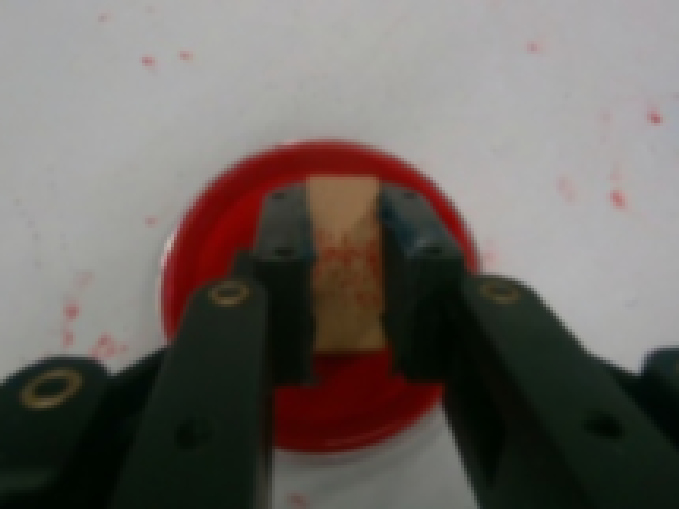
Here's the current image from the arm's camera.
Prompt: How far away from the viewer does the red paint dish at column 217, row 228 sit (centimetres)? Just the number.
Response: 11.6

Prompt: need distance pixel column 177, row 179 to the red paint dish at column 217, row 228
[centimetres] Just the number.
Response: 2.7

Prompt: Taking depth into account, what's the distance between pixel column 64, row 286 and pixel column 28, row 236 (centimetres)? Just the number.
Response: 2.0

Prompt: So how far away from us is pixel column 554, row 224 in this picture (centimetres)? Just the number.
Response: 13.2

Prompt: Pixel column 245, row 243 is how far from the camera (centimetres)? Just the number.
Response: 11.6

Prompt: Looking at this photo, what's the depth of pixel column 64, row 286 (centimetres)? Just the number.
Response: 12.3

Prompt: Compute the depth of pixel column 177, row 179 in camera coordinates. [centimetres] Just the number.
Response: 13.2

